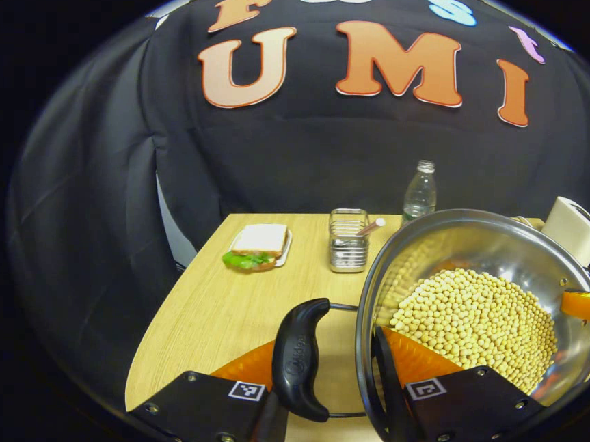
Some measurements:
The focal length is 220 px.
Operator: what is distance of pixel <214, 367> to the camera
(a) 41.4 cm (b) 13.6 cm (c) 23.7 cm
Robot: (c) 23.7 cm
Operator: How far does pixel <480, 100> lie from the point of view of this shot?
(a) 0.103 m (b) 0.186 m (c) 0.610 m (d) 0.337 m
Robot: (d) 0.337 m
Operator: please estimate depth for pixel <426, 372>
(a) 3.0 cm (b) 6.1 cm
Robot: (b) 6.1 cm
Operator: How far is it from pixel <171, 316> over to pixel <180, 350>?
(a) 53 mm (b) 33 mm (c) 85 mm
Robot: (c) 85 mm
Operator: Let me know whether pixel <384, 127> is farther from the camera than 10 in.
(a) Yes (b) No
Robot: (a) Yes
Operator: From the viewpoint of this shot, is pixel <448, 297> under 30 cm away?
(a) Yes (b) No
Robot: (a) Yes
